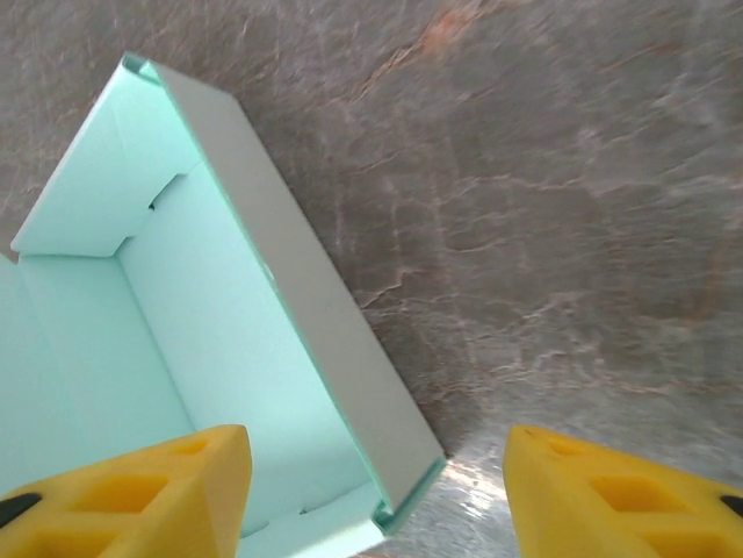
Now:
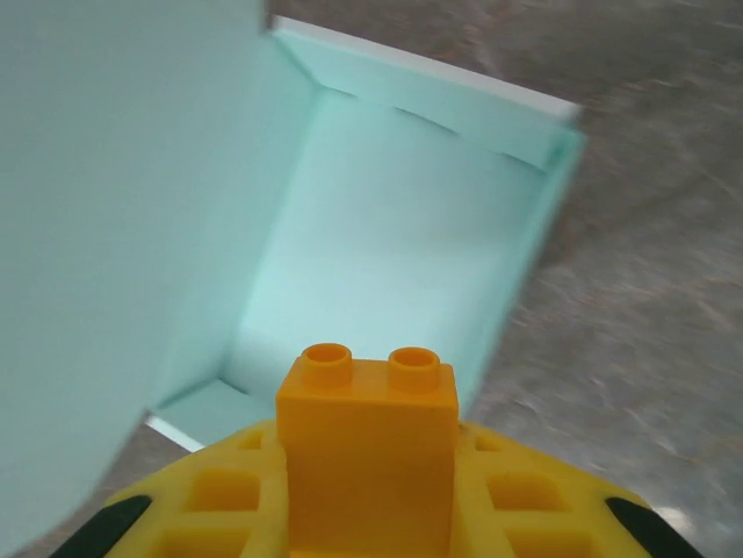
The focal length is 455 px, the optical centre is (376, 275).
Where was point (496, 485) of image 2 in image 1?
on the gripper
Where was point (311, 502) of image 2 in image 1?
on the gripper
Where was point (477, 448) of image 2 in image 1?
on the gripper
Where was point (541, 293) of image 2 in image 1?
[633, 348]
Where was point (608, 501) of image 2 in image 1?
on the gripper
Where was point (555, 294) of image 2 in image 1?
[653, 358]
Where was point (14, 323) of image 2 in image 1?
out of view
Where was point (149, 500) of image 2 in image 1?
on the gripper
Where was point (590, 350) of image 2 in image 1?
[670, 452]
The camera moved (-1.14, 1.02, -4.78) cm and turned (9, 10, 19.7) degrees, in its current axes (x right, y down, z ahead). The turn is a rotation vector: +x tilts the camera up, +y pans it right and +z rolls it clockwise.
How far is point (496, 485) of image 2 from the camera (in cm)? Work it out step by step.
Match in image 1: it moves with the camera, so can't triangulate
Depth by eye ≈ 7.0 cm
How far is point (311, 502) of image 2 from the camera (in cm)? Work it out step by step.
Match in image 1: it moves with the camera, so can't triangulate
Depth by eye ≈ 6.5 cm
